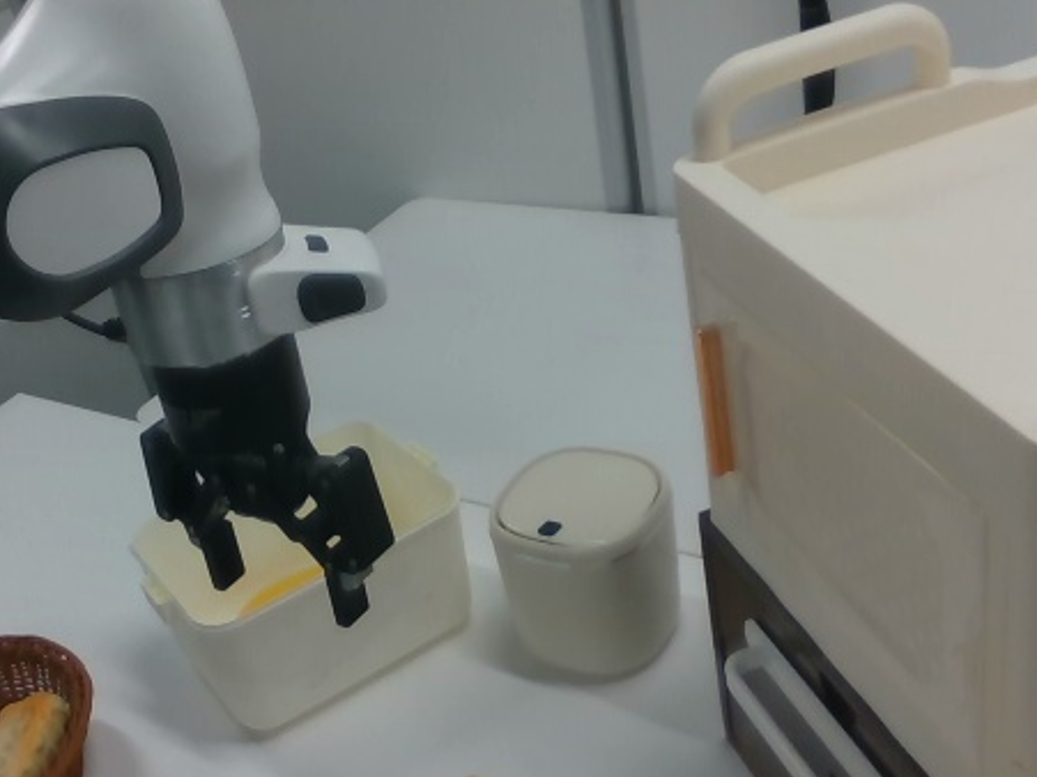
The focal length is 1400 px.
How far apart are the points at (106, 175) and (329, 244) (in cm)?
14.0
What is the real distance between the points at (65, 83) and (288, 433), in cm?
20.6
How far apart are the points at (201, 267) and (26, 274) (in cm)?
9.5
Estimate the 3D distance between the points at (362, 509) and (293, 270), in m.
0.127
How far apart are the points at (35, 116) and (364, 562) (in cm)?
27.1
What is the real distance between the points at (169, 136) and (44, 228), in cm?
7.6
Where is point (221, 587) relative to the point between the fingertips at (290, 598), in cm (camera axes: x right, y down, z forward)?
-4.0, -0.5, 1.9
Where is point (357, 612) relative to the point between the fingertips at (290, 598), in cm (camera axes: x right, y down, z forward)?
3.8, 0.3, -4.3
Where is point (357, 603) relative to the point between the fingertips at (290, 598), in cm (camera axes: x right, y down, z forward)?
3.8, -0.2, -4.5
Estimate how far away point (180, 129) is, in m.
0.602
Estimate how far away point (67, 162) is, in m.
0.555
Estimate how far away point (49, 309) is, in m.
0.586
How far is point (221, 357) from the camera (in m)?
0.671
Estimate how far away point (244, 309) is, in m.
0.649
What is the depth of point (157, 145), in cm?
58.8
